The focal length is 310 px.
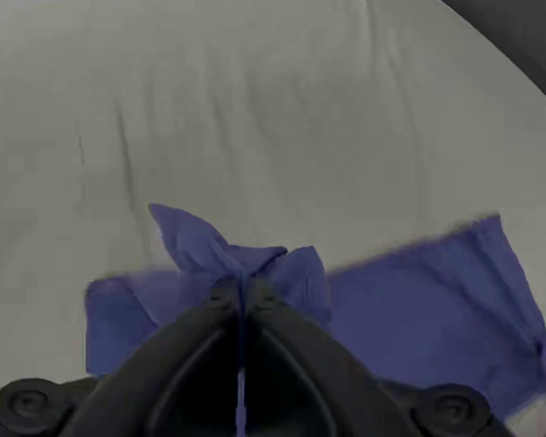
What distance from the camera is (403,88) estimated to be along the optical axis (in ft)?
1.679

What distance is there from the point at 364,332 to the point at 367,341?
0.010 metres

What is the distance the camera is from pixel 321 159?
0.416 meters

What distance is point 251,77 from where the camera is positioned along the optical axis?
0.466 meters

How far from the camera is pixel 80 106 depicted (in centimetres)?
39.5

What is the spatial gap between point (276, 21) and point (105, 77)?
373 mm

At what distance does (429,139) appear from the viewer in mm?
466

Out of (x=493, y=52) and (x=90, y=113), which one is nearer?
(x=90, y=113)

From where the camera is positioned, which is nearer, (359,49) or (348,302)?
(348,302)

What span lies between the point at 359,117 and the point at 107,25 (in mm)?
552

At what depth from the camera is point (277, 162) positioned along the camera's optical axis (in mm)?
404

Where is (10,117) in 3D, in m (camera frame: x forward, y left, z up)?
(0.367, 0.443, 0.146)

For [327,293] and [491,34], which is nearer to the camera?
[327,293]

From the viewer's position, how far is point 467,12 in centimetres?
71.9

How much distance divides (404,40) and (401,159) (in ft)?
1.233

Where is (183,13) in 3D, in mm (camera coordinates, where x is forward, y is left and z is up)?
(534, 191, 435)

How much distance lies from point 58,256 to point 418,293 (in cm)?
43.0

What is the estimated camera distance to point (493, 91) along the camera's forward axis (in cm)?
57.4

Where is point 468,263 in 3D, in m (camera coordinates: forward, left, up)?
(0.372, -0.267, -0.074)

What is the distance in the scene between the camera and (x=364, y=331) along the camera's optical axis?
1.064 ft

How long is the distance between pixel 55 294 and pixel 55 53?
1.565 feet
